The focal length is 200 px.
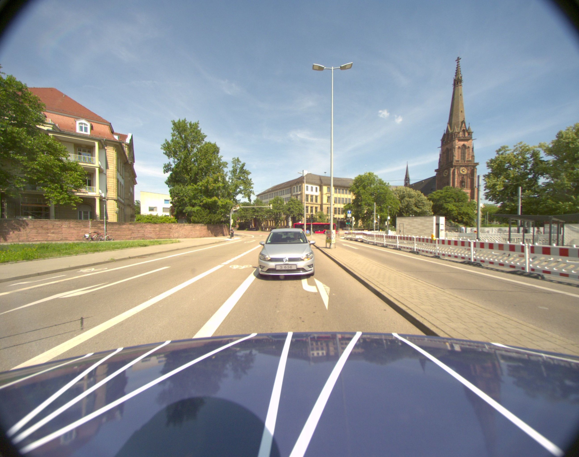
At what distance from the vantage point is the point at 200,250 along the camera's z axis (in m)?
16.5

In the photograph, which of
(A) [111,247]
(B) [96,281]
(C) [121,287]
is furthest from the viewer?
(A) [111,247]

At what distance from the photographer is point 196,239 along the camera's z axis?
96.5 feet

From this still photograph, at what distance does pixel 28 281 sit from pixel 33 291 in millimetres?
1871

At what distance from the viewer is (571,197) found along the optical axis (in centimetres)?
3458

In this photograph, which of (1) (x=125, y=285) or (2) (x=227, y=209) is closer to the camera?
(1) (x=125, y=285)

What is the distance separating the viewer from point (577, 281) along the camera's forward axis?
18.9ft

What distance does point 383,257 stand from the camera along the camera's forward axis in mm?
11412

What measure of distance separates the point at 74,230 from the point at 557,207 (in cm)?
7334

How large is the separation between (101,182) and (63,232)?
15.0m

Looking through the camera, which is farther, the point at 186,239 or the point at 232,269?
the point at 186,239

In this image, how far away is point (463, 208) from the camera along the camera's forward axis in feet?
251

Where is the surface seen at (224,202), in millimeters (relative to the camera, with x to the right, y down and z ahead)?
(-11669, -4974, 35667)

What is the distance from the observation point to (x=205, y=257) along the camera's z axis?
12.3m

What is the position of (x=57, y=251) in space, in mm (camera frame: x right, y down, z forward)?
(-15284, 1361, 13317)

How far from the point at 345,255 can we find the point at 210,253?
9.23 metres

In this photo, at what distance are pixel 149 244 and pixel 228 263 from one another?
12.6m

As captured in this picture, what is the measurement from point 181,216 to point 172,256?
2253 inches

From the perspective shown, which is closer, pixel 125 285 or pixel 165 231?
pixel 125 285

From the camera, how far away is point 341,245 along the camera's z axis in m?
19.4

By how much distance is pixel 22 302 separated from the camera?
4.96 m

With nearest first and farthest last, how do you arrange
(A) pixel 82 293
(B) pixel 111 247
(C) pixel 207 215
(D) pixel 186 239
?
(A) pixel 82 293 < (B) pixel 111 247 < (D) pixel 186 239 < (C) pixel 207 215

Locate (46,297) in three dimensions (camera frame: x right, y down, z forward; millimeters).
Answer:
(-6441, 1756, 5360)
